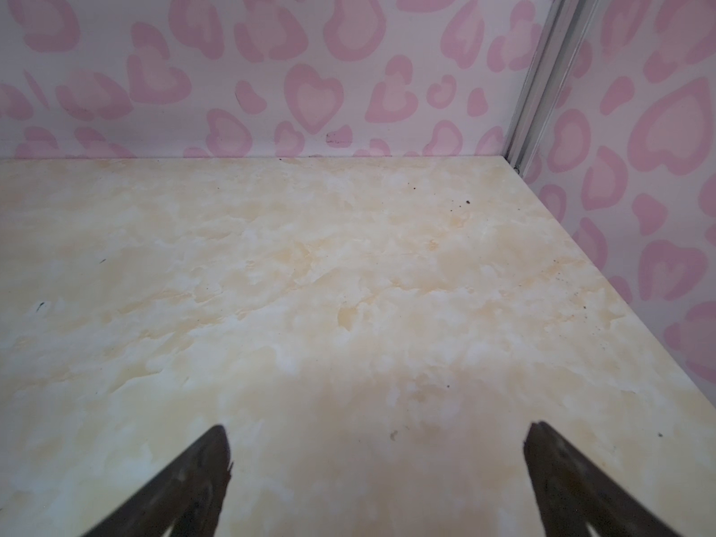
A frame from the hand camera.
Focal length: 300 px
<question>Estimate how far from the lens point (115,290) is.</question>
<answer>24.5 centimetres</answer>
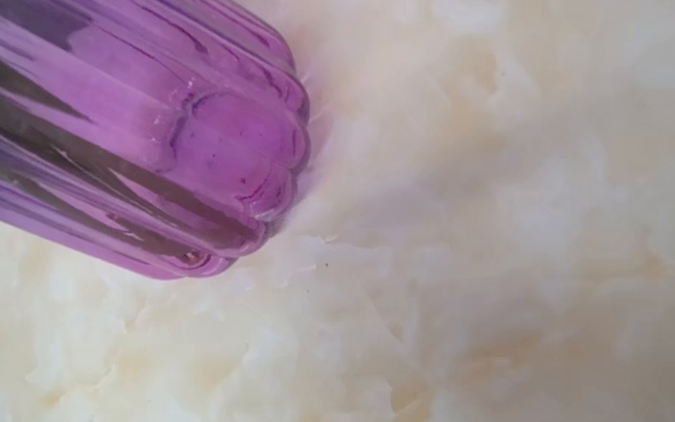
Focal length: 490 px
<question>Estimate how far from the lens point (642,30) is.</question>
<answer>15.5 centimetres</answer>
